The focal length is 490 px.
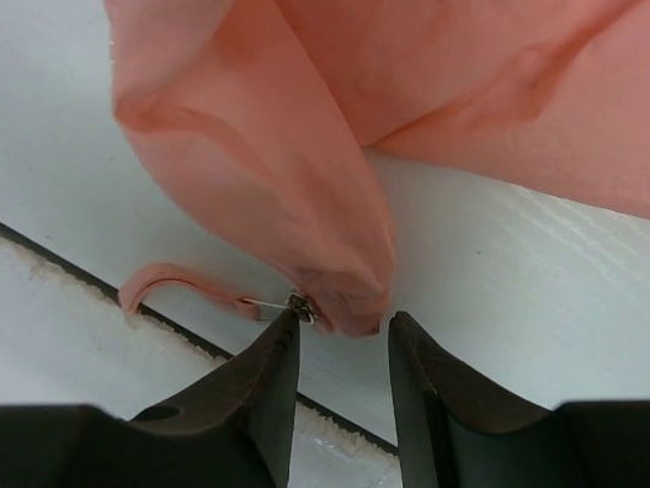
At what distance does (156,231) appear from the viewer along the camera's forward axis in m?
0.16

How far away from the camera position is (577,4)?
97mm

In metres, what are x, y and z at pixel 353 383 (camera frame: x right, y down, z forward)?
(0.010, 0.048, 0.165)

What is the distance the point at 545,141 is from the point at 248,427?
0.09m

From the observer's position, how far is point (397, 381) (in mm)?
135

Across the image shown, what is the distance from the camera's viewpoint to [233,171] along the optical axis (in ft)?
0.33

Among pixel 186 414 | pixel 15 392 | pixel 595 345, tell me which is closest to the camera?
pixel 186 414

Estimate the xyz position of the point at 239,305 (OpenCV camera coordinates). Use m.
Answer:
(-0.028, 0.020, 0.163)

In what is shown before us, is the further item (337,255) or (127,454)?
(337,255)

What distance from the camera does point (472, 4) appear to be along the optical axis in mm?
102

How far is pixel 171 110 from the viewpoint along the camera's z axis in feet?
0.32

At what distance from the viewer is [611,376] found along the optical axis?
5.46 inches

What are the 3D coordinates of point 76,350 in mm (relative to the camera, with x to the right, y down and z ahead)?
(-96, 41, 192)

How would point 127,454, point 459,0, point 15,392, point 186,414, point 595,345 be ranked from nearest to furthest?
point 127,454 < point 186,414 < point 459,0 < point 595,345 < point 15,392

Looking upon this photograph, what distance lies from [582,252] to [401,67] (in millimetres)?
68

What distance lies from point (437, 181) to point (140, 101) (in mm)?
74

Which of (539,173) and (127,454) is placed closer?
(127,454)

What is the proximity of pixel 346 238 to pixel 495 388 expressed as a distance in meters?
0.05

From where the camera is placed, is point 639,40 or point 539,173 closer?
point 639,40

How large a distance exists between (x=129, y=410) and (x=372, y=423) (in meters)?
0.10

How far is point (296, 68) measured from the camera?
112mm

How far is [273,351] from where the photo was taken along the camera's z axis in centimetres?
10.8

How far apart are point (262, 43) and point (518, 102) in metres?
0.06
